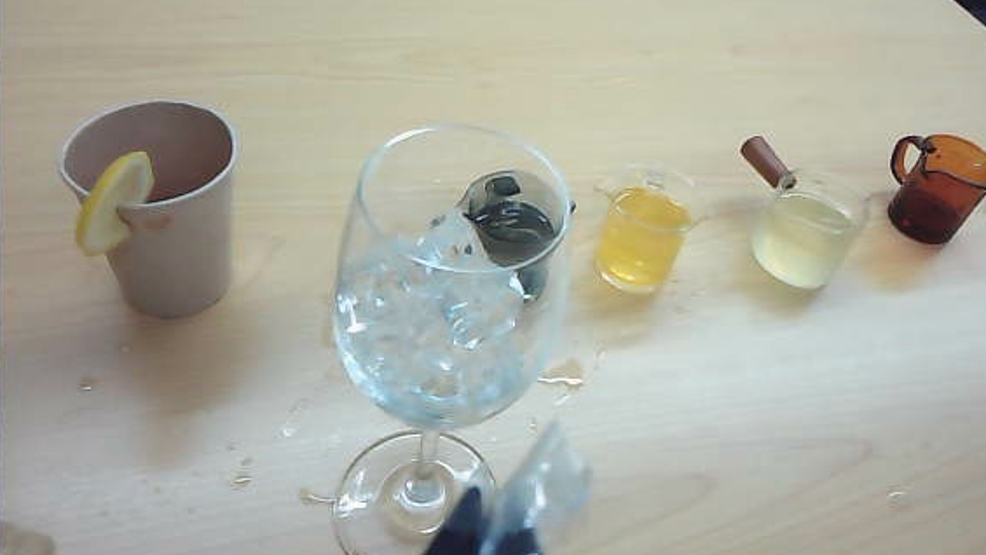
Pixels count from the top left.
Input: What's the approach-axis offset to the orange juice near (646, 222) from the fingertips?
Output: 13.7 inches
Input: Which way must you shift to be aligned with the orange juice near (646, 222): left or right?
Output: right
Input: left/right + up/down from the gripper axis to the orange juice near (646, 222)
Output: right 2.1 inches; down 6.4 inches
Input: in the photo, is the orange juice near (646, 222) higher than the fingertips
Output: yes
